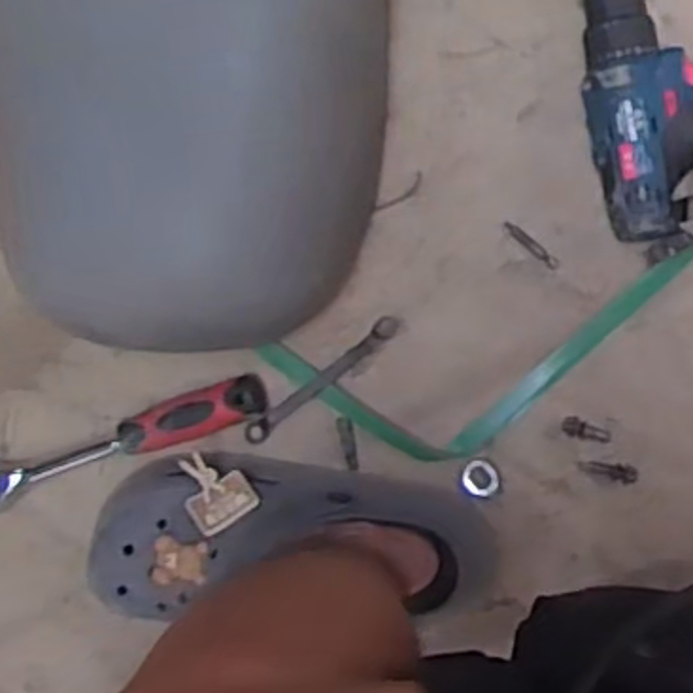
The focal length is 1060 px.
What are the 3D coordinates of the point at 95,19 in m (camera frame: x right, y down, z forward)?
(-0.147, -0.193, 0.639)

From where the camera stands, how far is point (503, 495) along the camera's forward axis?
0.716 meters

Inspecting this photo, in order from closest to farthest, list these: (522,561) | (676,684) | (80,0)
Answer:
1. (676,684)
2. (80,0)
3. (522,561)

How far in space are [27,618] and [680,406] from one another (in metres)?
0.487

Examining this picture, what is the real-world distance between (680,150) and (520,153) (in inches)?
4.49

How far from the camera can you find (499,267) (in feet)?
2.364

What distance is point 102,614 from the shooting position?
0.736 metres

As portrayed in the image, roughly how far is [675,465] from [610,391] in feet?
0.213

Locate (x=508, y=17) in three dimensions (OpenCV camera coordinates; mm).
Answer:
(110, -222, 709)

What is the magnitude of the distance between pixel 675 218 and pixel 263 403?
11.93 inches

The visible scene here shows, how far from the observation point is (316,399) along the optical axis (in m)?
0.732

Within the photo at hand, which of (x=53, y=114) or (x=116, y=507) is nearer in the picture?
(x=53, y=114)

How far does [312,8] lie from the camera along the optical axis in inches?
25.95

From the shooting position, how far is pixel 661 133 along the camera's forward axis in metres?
0.645

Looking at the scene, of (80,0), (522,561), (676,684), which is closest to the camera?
(676,684)

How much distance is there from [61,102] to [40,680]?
1.376 ft

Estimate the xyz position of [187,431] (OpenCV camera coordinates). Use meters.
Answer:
(-0.109, 0.059, 0.742)

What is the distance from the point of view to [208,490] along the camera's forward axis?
702 millimetres

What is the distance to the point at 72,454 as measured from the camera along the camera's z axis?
0.762m

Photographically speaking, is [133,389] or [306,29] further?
[133,389]

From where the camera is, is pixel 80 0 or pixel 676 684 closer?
pixel 676 684

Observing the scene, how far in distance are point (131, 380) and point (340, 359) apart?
156 mm

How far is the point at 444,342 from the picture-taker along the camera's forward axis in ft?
2.373
